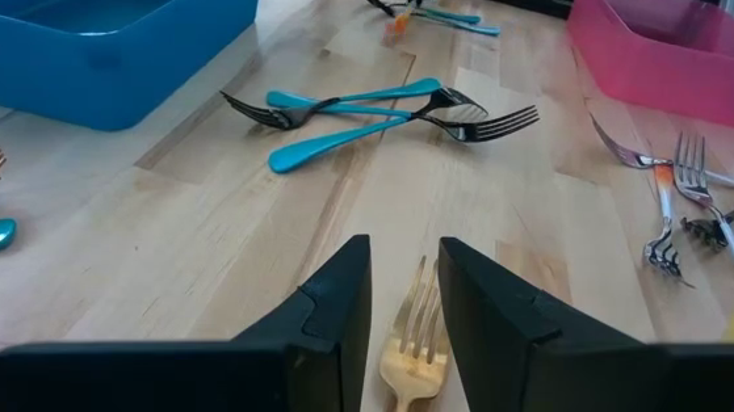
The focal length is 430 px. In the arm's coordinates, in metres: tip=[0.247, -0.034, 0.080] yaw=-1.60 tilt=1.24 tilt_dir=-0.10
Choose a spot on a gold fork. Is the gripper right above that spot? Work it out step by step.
Gold fork: at (414, 357)
Where the gripper would land: (346, 409)
Error right in the image ~ 0.027 m
Error up in the image ~ 0.022 m
Image right, in the arm's axes = (cos(yaw), sin(yaw)) = (cos(-1.60), sin(-1.60)) = (-0.029, -1.000)
Image up, in the arm's axes = (-sin(yaw), cos(yaw)) = (1.000, -0.029)
Move = error right * image right + error up * image up = 0.027 * (-0.029, -1.000) + 0.022 * (1.000, -0.029) = (0.021, -0.028) m
New position = tip + move = (0.247, -0.034) + (0.021, -0.028) = (0.268, -0.062) m
Distance to move = sqrt(0.021**2 + (-0.028)**2) = 0.035 m
Lined up (within 0.02 m)? 0.035 >= 0.02, so no
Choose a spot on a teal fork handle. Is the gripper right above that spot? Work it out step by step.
Teal fork handle: at (292, 155)
Where the gripper would land: (346, 409)
Error right in the image ~ -0.042 m
Error up in the image ~ 0.150 m
Image right, in the arm's axes = (cos(yaw), sin(yaw)) = (cos(-1.60), sin(-1.60)) = (-0.029, -1.000)
Image up, in the arm's axes = (-sin(yaw), cos(yaw)) = (1.000, -0.029)
Move = error right * image right + error up * image up = -0.042 * (-0.029, -1.000) + 0.150 * (1.000, -0.029) = (0.151, 0.038) m
New position = tip + move = (0.247, -0.034) + (0.151, 0.038) = (0.398, 0.004) m
Distance to move = sqrt(0.151**2 + 0.038**2) = 0.156 m
Lined up (within 0.02 m)? 0.156 >= 0.02, so no
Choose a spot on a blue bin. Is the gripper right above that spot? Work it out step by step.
Blue bin: at (88, 20)
Where the gripper would land: (346, 409)
Error right in the image ~ -0.249 m
Error up in the image ~ 0.315 m
Image right, in the arm's axes = (cos(yaw), sin(yaw)) = (cos(-1.60), sin(-1.60)) = (-0.029, -1.000)
Image up, in the arm's axes = (-sin(yaw), cos(yaw)) = (1.000, -0.029)
Move = error right * image right + error up * image up = -0.249 * (-0.029, -1.000) + 0.315 * (1.000, -0.029) = (0.322, 0.240) m
New position = tip + move = (0.247, -0.034) + (0.322, 0.240) = (0.569, 0.206) m
Distance to move = sqrt(0.322**2 + 0.240**2) = 0.402 m
Lined up (within 0.02 m)? 0.402 >= 0.02, so no
